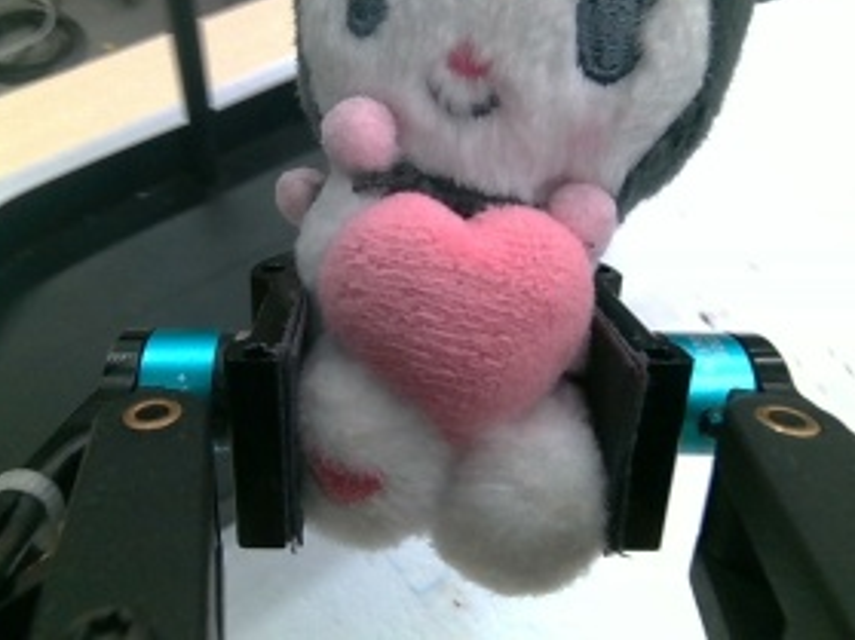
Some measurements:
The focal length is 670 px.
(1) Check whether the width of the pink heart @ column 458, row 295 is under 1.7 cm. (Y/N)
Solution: N
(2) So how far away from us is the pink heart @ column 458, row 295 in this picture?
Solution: I'd estimate 7.6 cm.
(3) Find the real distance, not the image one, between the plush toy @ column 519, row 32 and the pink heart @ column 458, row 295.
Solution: It's about 3.2 cm.
